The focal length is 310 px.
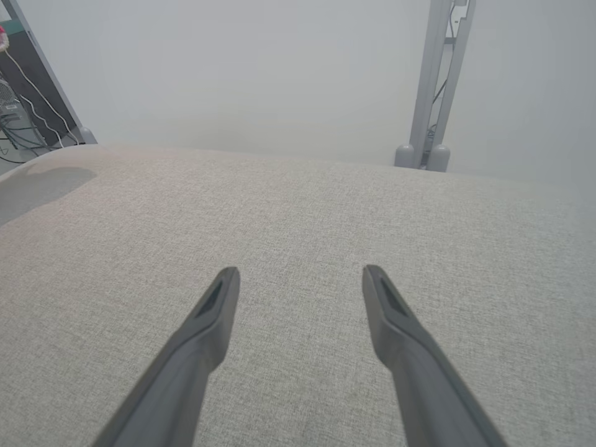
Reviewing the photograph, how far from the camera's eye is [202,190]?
0.36 meters

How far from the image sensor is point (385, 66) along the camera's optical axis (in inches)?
23.58

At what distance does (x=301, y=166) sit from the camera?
0.40 metres

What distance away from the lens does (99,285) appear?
0.25 meters

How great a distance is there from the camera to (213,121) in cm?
80.1

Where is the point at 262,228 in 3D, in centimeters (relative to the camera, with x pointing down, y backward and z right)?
(0.5, -29.3, -3.4)

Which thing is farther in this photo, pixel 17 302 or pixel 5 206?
pixel 5 206

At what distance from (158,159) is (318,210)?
283 mm

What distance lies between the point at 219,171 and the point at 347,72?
387 mm

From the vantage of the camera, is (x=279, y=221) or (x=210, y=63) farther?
(x=210, y=63)

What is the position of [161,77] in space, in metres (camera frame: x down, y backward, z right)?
(-0.366, -0.763, -0.341)

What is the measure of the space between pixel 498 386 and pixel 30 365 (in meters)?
0.30

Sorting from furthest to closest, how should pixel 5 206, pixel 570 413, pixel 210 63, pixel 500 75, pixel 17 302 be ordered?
pixel 210 63 → pixel 500 75 → pixel 5 206 → pixel 17 302 → pixel 570 413

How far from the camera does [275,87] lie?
0.69m

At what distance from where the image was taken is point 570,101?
21.42 inches

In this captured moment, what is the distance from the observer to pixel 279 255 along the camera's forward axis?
0.865ft

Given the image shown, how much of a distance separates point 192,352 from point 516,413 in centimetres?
18.4

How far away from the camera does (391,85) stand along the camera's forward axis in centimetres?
61.7

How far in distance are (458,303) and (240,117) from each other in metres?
0.69

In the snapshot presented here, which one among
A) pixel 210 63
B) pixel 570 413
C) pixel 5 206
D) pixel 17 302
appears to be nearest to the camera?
pixel 570 413

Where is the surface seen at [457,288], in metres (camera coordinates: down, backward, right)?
(0.048, -0.227, 0.116)

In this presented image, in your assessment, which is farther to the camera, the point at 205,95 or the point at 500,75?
the point at 205,95

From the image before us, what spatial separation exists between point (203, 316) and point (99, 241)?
27.5cm
